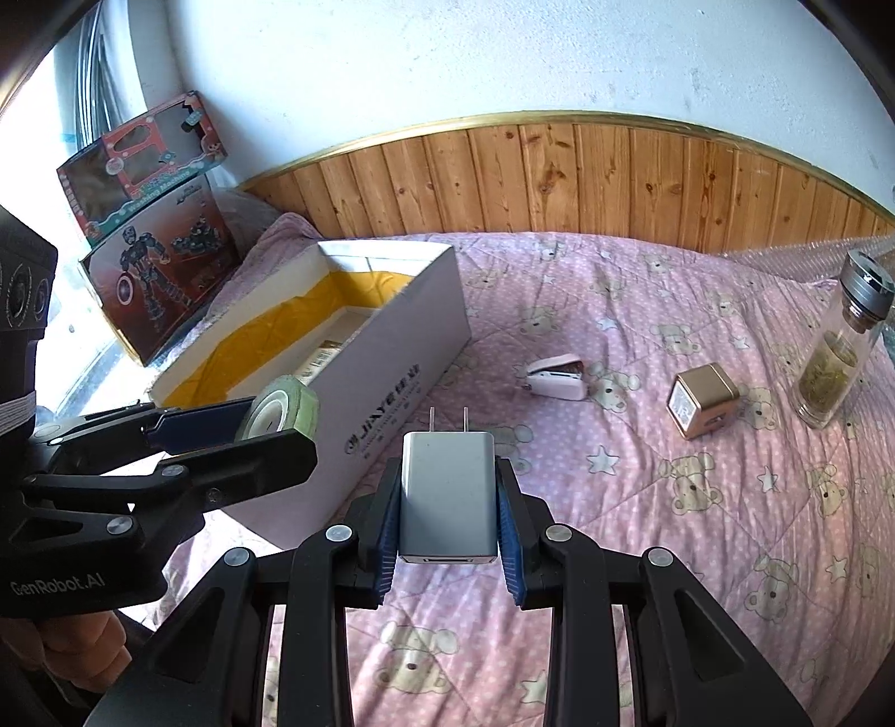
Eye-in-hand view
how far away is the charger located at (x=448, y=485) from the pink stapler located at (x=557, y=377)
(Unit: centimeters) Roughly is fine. 24 centimeters
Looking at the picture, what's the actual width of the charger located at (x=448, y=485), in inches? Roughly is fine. 1 inch
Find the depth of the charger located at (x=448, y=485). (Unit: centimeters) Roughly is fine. 10 centimeters
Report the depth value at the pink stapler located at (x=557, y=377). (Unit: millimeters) 313 millimeters
